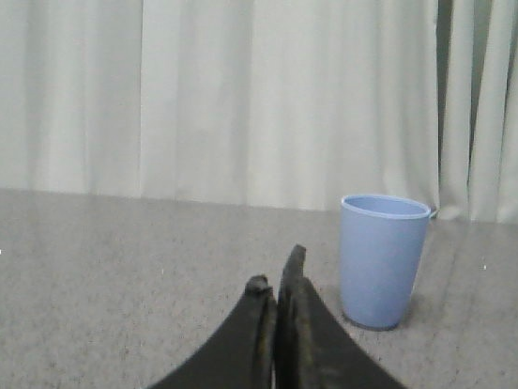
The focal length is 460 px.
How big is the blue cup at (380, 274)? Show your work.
Physical size: about 12.6 cm
Edges: (376, 328), (387, 195)
Size in the image = sqrt((387 - 376)^2 + (328 - 195)^2) = 133 px
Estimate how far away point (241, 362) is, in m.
0.077
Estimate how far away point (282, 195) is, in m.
0.811
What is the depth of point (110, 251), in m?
0.551
